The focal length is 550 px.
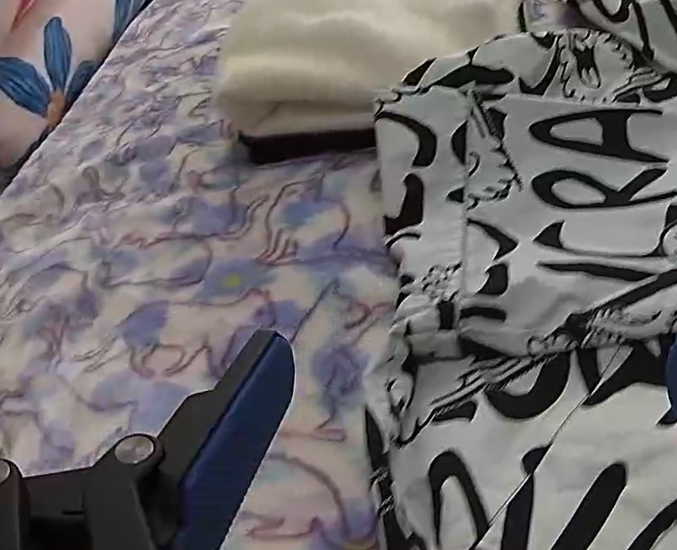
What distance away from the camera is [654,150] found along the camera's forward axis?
0.369m

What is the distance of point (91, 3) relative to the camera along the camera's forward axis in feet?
2.333

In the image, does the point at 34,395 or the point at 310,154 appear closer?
the point at 34,395

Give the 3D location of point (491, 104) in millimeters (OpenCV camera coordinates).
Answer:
(117, -132, 399)

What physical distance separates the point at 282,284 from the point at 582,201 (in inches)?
8.84

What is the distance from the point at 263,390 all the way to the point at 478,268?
0.255 m

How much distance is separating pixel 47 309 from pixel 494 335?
36.8 cm

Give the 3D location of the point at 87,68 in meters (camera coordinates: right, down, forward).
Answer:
(-0.390, -0.281, 0.718)

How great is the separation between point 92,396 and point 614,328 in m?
0.344

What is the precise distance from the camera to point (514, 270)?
31.7 centimetres

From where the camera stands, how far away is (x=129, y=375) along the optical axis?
1.200 ft

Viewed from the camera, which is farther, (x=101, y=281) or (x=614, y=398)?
(x=101, y=281)

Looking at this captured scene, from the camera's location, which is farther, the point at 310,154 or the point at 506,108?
the point at 310,154

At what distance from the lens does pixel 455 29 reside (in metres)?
0.438

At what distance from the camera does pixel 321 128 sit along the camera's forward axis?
46.3 centimetres

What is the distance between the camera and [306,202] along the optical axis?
443 mm

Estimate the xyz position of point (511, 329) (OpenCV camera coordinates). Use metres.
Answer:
(0.097, 0.033, 0.301)

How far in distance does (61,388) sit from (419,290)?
275mm

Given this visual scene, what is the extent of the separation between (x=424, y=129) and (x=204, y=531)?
1.196 feet

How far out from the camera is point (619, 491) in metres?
0.221

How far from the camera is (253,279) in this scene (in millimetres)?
398

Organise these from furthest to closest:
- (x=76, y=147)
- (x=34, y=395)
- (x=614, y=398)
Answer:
(x=76, y=147) > (x=34, y=395) > (x=614, y=398)

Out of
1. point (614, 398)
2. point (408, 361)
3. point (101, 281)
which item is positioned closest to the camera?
point (614, 398)
